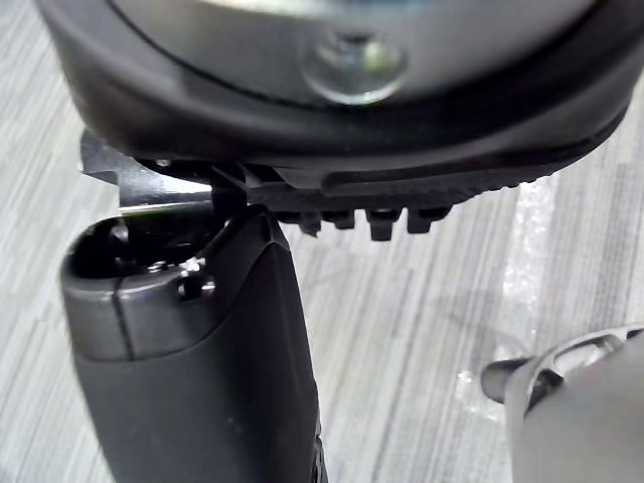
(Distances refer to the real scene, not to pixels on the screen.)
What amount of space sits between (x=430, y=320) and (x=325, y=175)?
21.16 inches

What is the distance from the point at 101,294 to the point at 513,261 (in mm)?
628

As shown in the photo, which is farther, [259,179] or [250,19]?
[259,179]

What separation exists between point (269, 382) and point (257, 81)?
0.181 ft

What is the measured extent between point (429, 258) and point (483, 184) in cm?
51.5

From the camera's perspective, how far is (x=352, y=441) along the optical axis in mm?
523

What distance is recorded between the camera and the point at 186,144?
5.2 cm

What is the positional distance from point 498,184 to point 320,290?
510 millimetres

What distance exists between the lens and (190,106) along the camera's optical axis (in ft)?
0.152

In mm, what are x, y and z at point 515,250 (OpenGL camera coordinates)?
(343, -5, -553)

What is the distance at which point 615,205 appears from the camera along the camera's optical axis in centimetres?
55.1

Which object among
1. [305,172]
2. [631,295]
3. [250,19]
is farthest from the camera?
[631,295]

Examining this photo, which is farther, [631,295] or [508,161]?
[631,295]

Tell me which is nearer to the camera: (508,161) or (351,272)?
(508,161)

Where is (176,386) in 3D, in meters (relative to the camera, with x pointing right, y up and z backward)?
(-0.024, -0.022, -0.048)

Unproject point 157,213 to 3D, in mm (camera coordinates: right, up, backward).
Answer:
(-33, 6, -58)

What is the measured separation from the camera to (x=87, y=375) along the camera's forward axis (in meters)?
0.048

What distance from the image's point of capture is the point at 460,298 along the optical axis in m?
0.547

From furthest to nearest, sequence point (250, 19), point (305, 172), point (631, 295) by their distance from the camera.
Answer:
point (631, 295)
point (305, 172)
point (250, 19)

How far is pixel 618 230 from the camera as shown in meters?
0.544

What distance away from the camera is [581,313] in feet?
1.733

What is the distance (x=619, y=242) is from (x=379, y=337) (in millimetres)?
467

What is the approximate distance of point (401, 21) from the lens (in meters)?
0.041
